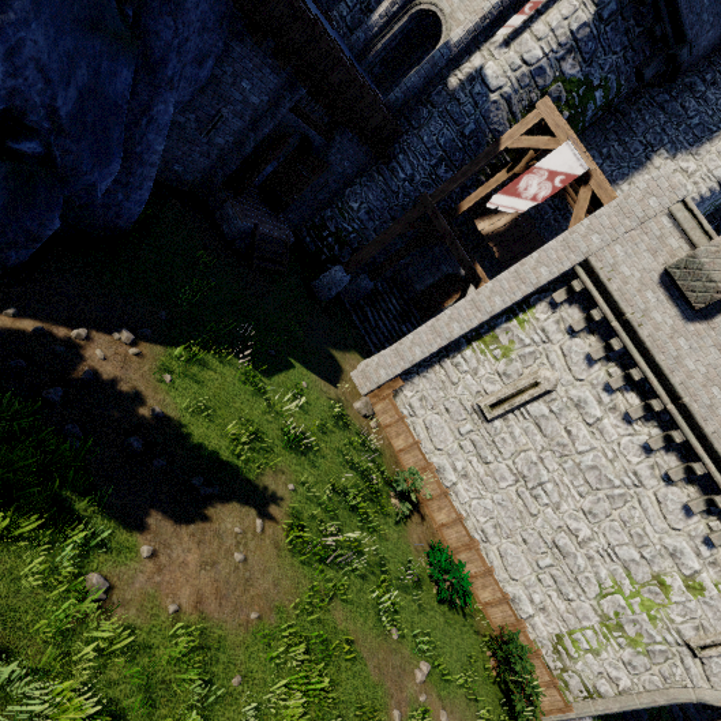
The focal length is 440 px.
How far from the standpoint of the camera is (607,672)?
44.9ft

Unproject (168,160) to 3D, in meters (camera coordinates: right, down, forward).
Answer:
(-5.41, -5.55, 12.32)

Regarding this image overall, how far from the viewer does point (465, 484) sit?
15212 mm

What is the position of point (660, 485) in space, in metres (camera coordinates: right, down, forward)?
(8.67, 3.70, 12.97)

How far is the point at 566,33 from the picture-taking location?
15411mm

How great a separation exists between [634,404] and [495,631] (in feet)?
29.3

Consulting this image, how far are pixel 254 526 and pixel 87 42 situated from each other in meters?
8.71

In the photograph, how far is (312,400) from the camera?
13.1m

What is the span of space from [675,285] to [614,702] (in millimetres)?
12807

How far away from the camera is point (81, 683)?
202 inches

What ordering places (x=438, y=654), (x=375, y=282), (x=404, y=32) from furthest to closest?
1. (x=375, y=282)
2. (x=404, y=32)
3. (x=438, y=654)

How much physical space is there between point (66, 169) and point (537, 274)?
11984 millimetres

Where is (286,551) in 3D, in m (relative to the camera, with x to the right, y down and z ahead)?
(-1.63, 4.21, 9.23)

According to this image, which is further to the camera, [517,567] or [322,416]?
[517,567]

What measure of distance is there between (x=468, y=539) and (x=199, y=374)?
35.8 ft

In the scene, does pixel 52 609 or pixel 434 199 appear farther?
pixel 434 199

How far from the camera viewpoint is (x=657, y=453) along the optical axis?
1297 cm

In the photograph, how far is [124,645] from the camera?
579 cm

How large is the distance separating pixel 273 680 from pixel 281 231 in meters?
13.5

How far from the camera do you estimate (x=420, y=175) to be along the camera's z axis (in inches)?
703

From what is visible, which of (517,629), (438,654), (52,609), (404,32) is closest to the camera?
(52,609)

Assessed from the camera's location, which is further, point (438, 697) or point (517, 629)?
point (517, 629)

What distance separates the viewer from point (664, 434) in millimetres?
12748
